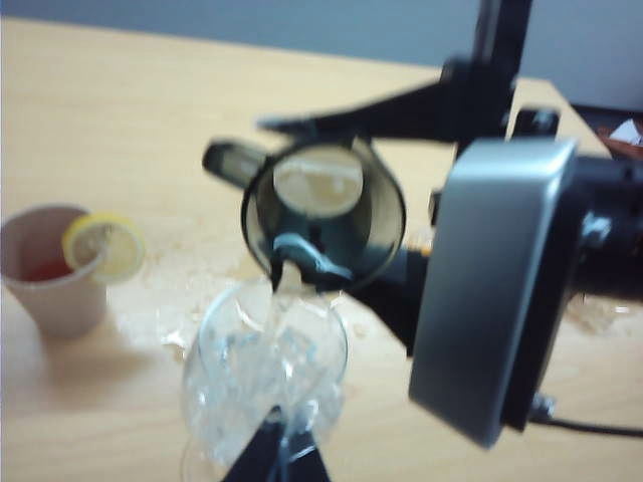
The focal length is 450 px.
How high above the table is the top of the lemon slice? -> 106 mm
